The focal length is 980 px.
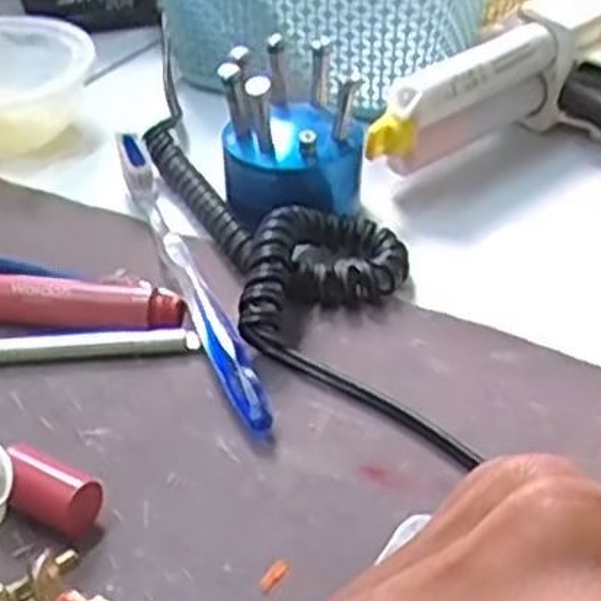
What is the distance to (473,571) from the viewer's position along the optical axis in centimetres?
14.4

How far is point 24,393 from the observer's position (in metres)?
0.332

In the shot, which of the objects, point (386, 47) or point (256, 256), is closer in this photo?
point (256, 256)

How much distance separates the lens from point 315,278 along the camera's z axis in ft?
1.205

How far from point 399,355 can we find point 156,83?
0.246 meters

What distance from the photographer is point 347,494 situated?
0.973ft

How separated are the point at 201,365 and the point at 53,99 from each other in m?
0.187

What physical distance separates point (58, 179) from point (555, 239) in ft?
0.859

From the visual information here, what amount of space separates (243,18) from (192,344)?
0.211m

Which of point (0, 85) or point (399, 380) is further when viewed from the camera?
point (0, 85)

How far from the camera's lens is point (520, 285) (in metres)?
0.579

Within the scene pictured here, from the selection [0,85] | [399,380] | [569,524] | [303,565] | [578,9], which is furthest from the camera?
[578,9]

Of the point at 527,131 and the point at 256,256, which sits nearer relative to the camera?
the point at 256,256

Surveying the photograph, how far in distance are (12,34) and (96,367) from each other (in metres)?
0.237

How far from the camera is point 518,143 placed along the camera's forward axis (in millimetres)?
500

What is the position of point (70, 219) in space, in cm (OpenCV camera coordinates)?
(-10.0, -3.6, 42.6)

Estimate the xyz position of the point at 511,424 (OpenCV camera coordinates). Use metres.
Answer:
(0.069, 0.040, 0.324)

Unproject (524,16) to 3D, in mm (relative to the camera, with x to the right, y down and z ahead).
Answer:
(104, -131, 470)

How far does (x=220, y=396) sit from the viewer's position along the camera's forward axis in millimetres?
328

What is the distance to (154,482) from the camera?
0.981 ft

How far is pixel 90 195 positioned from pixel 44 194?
2.1 centimetres

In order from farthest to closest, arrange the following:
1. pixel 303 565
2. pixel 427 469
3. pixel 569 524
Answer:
pixel 427 469 > pixel 303 565 > pixel 569 524

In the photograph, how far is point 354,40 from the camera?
1.554ft
